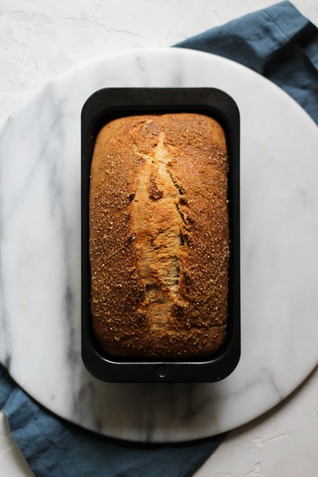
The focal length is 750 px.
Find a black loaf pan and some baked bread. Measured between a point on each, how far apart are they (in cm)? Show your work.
Black loaf pan: at (90, 130), depth ≈ 66.2 cm
Baked bread: at (159, 236), depth ≈ 63.4 cm
Gap across the image ≈ 11.2 cm
Depth gap = 66.2 - 63.4 = 2.8 cm
Straight-line distance = sqrt(gap across the image^2 + depth gap^2) = sqrt(11.2^2 + 2.8^2) = 11.5 cm
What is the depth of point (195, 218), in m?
0.637
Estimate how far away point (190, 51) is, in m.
0.737
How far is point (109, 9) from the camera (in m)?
0.755
